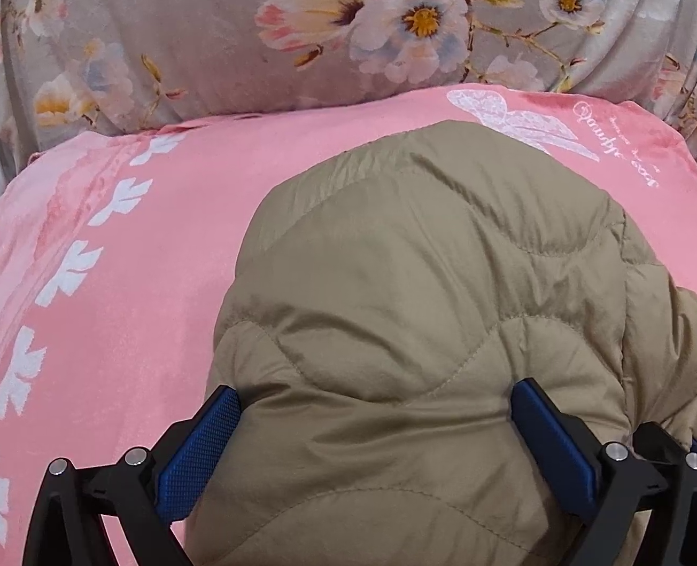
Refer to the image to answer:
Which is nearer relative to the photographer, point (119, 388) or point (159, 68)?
point (119, 388)

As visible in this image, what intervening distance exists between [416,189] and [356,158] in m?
0.033

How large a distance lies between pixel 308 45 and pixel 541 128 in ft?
1.308

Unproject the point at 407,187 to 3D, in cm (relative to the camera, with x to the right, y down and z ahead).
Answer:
(2.0, -3.4, 11.2)

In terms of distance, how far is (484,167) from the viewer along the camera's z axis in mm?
112

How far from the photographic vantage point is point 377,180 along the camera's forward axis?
0.116m

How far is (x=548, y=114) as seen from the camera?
0.474 meters

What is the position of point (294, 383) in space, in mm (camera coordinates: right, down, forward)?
(-17, 31, 99)

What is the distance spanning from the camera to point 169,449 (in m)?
0.069

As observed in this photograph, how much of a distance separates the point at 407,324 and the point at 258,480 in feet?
0.218

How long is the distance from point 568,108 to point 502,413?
67.5 cm

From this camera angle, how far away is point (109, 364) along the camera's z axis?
21.1cm

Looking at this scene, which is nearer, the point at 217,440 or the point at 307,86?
the point at 217,440

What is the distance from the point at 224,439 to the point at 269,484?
0.022 meters

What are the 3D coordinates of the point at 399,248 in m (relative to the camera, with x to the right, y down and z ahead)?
(0.016, -0.011, 0.101)

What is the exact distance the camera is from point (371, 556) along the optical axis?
65 millimetres

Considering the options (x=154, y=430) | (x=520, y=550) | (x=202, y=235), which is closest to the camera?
(x=520, y=550)

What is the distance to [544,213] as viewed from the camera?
10.6 centimetres

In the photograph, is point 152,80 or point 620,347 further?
point 152,80

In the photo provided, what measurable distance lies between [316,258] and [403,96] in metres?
0.544

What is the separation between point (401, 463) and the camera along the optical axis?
0.269 ft

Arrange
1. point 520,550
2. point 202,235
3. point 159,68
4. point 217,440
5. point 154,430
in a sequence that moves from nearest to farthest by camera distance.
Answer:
point 520,550 < point 217,440 < point 154,430 < point 202,235 < point 159,68

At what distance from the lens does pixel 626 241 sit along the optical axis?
0.352 feet
